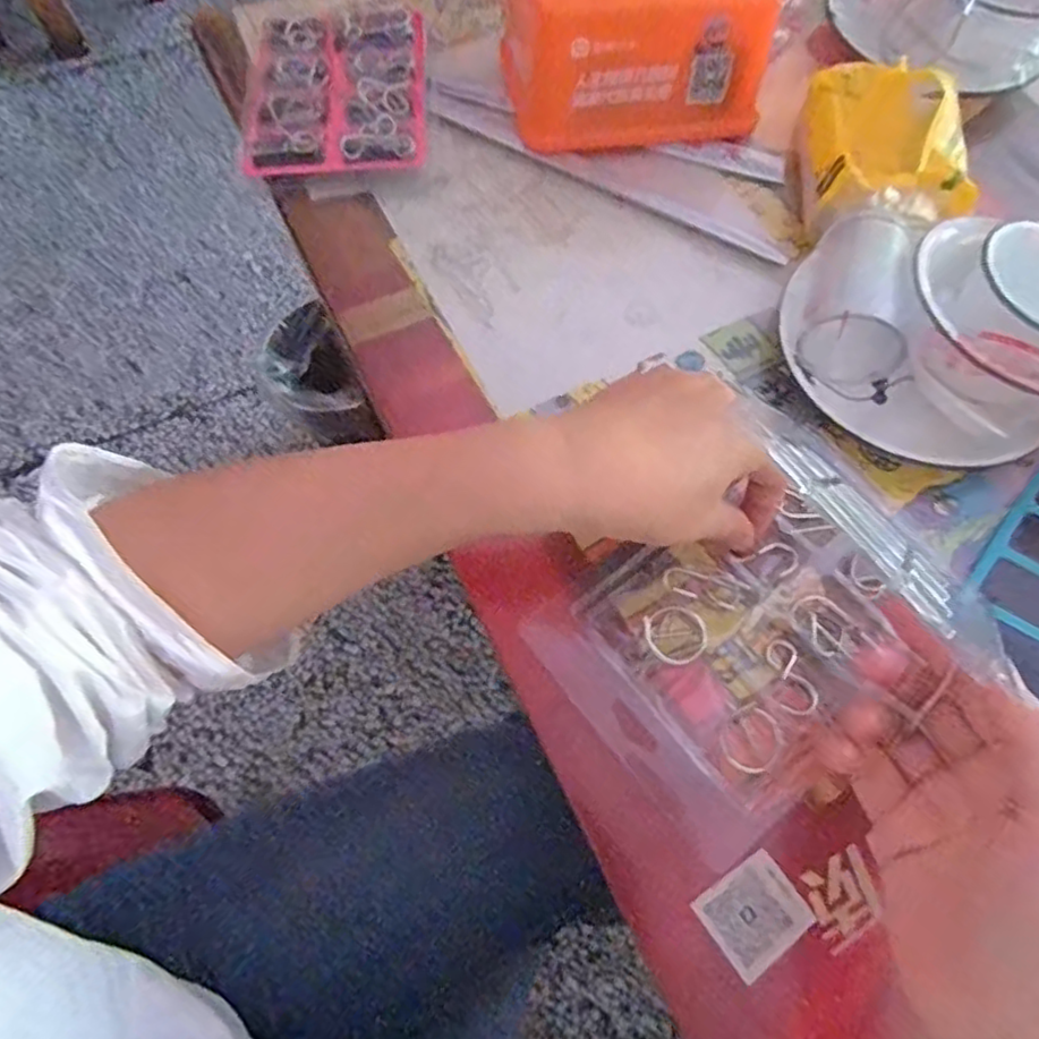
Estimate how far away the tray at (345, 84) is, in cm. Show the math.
Edges: (246, 94), (425, 94)
True span ≈ 11.8 cm
Span in pixels = 425 − 246 = 179 px
Focal length ≈ 720 px
Distance from the camera = focal length × true span / span in pixels = 720 × 11.8 / 179 = 47.5 cm
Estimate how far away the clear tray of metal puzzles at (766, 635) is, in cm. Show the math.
Edges: (614, 565), (811, 785)
True span ≈ 14.1 cm
Span in pixels = √((811 − 614)² + (785 − 565)²) = 295 px
Distance from the camera = focal length × true span / span in pixels = 720 × 14.1 / 295 = 34.4 cm
